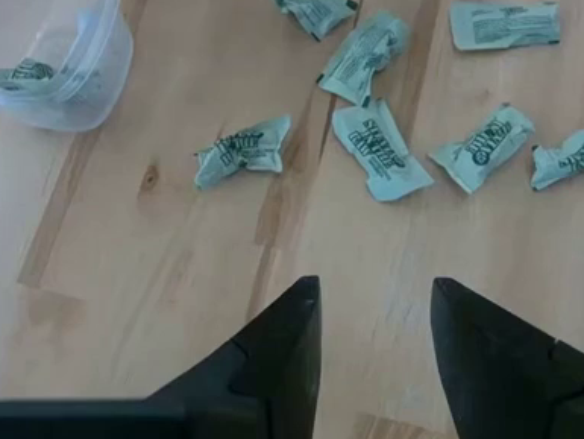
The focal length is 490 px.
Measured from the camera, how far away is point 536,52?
26.2 cm

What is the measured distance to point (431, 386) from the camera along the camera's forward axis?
8.86 inches

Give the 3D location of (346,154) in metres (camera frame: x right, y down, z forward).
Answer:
(0.029, -0.034, 0.256)

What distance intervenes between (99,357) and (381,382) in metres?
0.134

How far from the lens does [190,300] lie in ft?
0.801

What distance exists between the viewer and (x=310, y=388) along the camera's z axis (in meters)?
0.086

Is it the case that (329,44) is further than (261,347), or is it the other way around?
(329,44)

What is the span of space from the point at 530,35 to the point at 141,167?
0.735ft

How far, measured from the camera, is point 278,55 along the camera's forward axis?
274 millimetres

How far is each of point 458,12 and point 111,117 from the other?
0.660ft

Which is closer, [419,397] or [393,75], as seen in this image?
[419,397]

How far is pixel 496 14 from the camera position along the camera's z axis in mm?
264

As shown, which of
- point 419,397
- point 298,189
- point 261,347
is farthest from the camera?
point 298,189

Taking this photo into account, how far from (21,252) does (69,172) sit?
0.152 feet

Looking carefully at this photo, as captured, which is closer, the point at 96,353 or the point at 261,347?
the point at 261,347

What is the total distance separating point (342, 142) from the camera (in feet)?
0.845

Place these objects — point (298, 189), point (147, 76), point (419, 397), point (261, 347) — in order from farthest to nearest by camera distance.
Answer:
point (147, 76), point (298, 189), point (419, 397), point (261, 347)

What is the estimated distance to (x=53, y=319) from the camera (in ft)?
0.811

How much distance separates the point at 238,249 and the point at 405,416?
0.367 feet

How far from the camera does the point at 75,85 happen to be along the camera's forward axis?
22.0cm

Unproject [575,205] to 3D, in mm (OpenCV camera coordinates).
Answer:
(145, -7, 239)

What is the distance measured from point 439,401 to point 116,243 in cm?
17.5

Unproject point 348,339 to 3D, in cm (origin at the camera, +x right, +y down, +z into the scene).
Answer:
(2.7, 5.7, 23.3)
